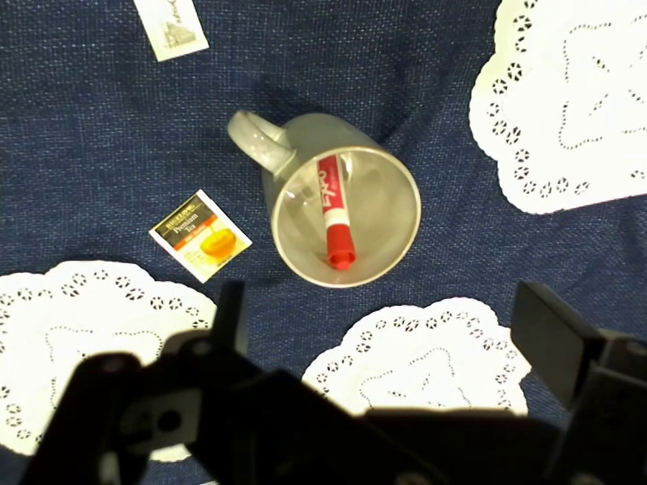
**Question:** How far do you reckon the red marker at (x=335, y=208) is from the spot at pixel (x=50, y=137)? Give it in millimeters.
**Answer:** 214

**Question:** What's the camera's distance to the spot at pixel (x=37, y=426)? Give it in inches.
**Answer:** 17.6

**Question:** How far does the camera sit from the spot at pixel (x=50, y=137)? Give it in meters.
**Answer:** 0.342

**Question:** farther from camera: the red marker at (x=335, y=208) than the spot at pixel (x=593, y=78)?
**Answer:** No.

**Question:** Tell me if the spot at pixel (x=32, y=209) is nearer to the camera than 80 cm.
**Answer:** Yes.

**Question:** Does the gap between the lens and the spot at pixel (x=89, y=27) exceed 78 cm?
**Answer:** No.

